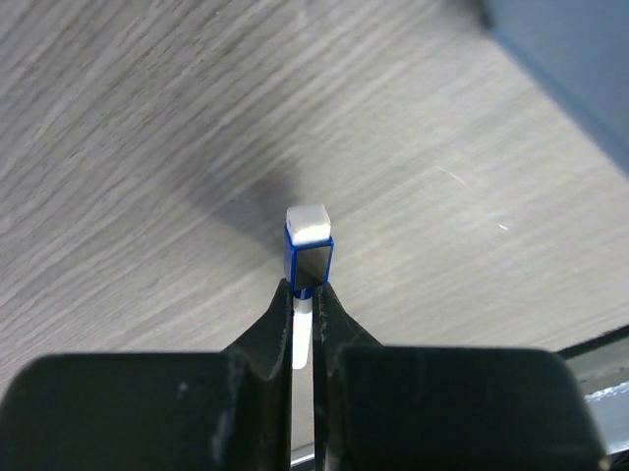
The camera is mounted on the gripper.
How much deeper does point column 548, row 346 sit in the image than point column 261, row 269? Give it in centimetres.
by 11.3 centimetres

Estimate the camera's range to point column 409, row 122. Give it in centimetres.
It's roughly 11.8 centimetres from the lens.

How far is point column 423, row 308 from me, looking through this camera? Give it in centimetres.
It's 20.2 centimetres away.

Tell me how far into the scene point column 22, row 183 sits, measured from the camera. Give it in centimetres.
About 11.2 centimetres.

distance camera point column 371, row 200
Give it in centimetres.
13.9 centimetres, roughly.

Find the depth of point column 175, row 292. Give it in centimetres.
I'd say 15.9 centimetres.

